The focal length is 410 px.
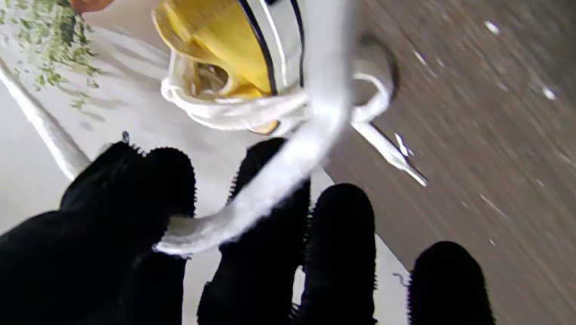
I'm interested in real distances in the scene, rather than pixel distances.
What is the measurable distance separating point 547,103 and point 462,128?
0.157 feet

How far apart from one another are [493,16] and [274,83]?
0.109m

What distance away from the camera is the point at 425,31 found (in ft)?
0.491

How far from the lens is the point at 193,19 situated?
17.9cm

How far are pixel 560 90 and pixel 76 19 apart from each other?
0.503m

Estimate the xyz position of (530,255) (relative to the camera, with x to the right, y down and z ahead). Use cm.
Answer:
(10.6, 4.2, 20.0)

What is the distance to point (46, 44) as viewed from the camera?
1.542 feet

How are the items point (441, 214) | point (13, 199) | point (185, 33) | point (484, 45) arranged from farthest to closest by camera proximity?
point (13, 199)
point (441, 214)
point (185, 33)
point (484, 45)

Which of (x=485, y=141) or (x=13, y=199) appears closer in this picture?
(x=485, y=141)

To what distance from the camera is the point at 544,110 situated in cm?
13.0

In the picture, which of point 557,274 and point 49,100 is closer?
point 557,274

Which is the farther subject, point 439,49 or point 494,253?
point 494,253

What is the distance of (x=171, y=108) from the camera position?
0.469 m

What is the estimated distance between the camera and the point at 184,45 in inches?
7.42

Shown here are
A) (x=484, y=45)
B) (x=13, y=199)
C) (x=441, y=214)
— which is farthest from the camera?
(x=13, y=199)

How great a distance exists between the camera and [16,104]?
46.5 cm

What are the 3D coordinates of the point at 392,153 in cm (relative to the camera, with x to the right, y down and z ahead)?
(6.0, -0.4, 25.8)

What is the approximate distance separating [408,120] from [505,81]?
76 mm

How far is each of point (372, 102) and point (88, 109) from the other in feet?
1.240

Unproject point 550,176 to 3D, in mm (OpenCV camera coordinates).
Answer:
(83, 5, 149)

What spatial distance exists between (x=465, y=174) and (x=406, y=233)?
18.4cm

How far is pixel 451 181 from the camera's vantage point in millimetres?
218

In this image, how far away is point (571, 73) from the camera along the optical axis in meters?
0.113
